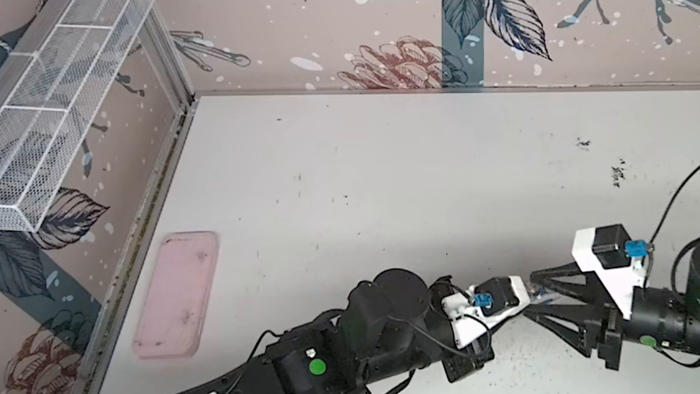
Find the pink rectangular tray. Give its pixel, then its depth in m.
(171, 321), 0.903 m
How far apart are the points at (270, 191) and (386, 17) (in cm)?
40.1
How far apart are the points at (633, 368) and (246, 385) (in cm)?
58.7
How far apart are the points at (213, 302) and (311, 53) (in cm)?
53.2
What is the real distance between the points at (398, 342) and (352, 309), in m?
0.054
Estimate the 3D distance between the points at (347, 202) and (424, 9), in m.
0.398
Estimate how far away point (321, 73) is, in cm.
127.6
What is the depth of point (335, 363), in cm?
56.7
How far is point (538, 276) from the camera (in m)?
0.648
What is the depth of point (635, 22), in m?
1.175
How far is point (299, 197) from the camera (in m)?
1.090
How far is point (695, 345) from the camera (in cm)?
56.0
